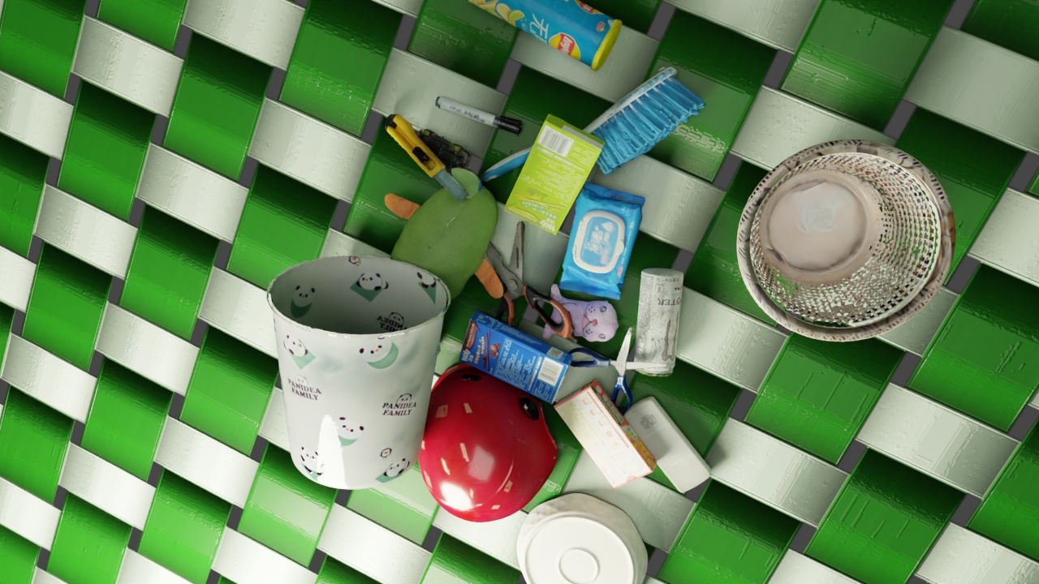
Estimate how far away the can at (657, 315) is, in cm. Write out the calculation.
Edges: (663, 268), (652, 375)
Physical span across the line of sight: about 15.2 cm
Span in the image = sqrt((663 - 652)^2 + (375 - 268)^2) = 108 px
Focal length: about 740 px
Distance from the camera = focal length * physical span / span in the image = 740 * 15.2 / 108 = 104.1 cm
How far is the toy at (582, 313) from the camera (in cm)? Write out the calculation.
Edges: (551, 314), (618, 325)
Physical span across the line of sight: about 10.0 cm
Span in the image = sqrt((618 - 551)^2 + (325 - 314)^2) = 68 px
Distance from the camera = focal length * physical span / span in the image = 740 * 10.0 / 68 = 108.8 cm
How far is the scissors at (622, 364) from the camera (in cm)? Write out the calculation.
Edges: (570, 350), (632, 405)
Physical span across the line of sight: about 11.8 cm
Span in the image = sqrt((632 - 570)^2 + (405 - 350)^2) = 83 px
Distance from the camera = focal length * physical span / span in the image = 740 * 11.8 / 83 = 105.2 cm
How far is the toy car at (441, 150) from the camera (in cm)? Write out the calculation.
Edges: (416, 133), (469, 161)
Physical span across the line of sight: about 8.6 cm
Span in the image = sqrt((469 - 416)^2 + (161 - 133)^2) = 60 px
Distance from the camera = focal length * physical span / span in the image = 740 * 8.6 / 60 = 106.1 cm
